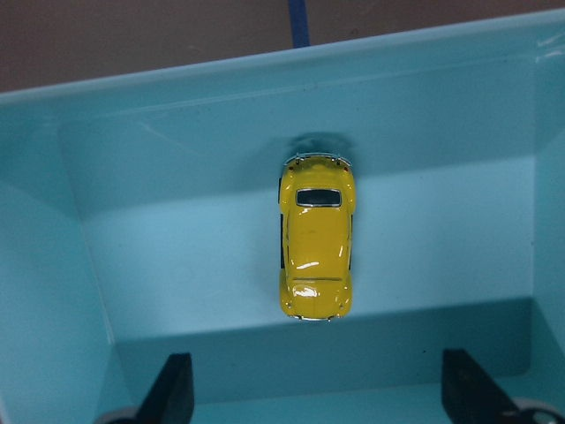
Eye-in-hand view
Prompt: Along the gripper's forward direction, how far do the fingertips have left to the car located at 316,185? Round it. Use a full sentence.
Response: Measured along the approach axis, the fingertips are short of the car located at 316,185 by 8 cm.

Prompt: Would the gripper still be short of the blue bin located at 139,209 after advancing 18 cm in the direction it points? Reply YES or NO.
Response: NO

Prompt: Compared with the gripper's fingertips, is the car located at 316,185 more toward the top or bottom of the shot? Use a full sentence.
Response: The car located at 316,185 is nearer the top of the shot than the gripper's fingertips.

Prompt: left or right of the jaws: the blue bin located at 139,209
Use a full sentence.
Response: To bring the tool in line with the blue bin located at 139,209, nudge it left.

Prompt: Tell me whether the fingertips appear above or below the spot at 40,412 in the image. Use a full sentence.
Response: The fingertips appear above the spot at 40,412 in the image.

